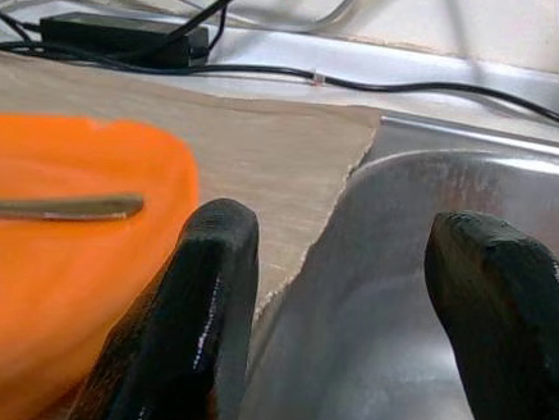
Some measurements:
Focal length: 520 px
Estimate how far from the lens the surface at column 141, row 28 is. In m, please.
0.431 meters
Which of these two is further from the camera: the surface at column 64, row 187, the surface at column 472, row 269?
the surface at column 64, row 187
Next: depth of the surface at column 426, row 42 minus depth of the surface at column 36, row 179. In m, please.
0.208 meters
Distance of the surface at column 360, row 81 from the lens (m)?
0.427 meters
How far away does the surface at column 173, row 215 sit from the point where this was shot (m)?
0.188 meters
